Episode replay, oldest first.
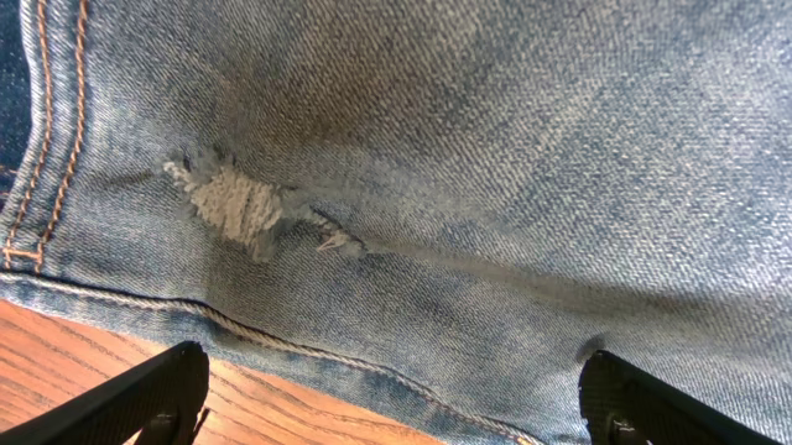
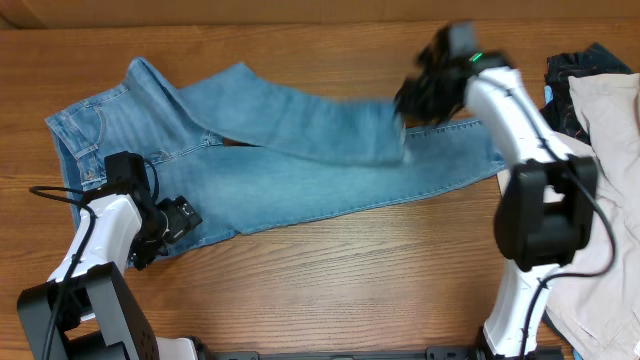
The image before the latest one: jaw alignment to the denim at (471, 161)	15 millimeters right, then 49 millimeters up.
